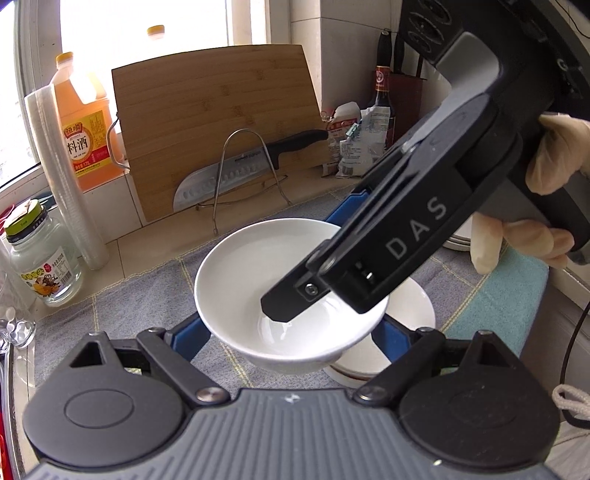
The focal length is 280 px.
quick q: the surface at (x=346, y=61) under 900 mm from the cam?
yes
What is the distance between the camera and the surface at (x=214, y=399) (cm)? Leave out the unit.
5.7
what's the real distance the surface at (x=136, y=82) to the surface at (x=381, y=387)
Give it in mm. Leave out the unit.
449
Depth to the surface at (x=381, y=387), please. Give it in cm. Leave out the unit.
6.2
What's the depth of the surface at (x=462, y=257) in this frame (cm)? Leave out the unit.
36.1
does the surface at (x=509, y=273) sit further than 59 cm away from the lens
no
